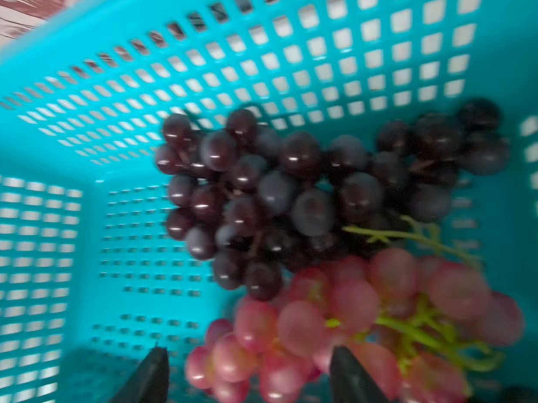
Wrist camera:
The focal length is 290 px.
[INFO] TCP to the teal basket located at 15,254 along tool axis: 10.7 centimeters
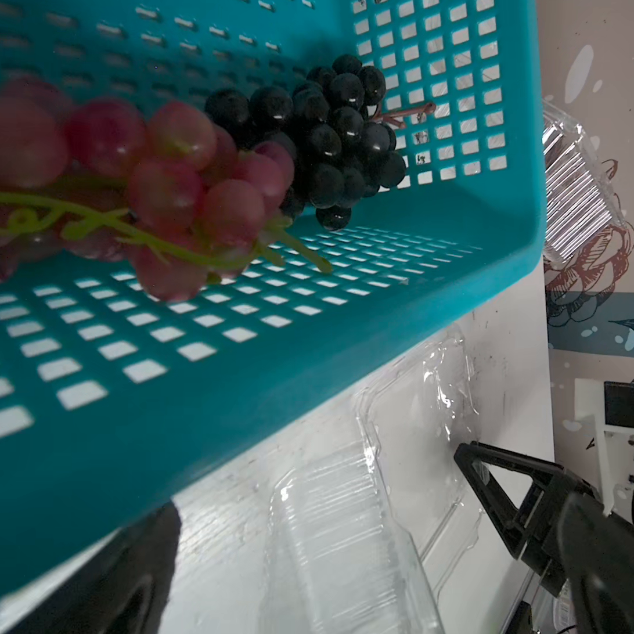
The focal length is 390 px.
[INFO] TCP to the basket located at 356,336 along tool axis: 1.9 centimeters
